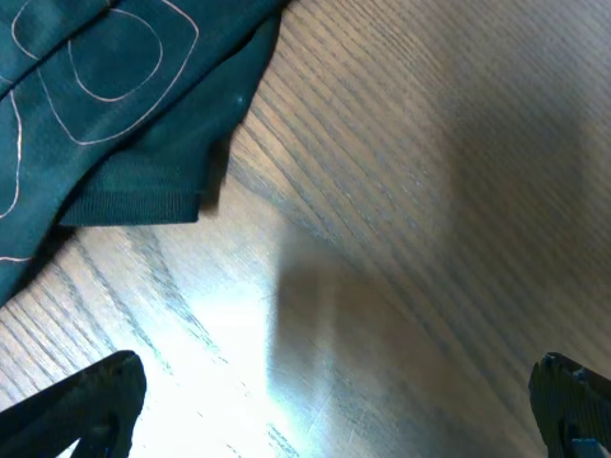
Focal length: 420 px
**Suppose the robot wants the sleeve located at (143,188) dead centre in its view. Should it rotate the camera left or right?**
left

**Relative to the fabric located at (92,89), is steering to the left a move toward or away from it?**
toward

